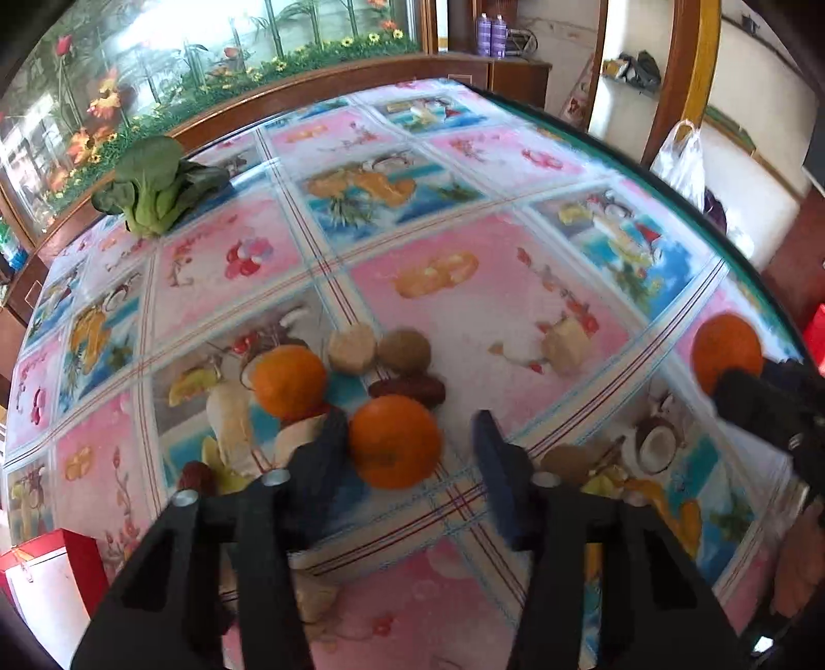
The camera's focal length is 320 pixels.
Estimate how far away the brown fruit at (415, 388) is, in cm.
13.9
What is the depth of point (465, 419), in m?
0.136
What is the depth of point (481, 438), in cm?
10.1
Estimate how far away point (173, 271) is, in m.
0.207
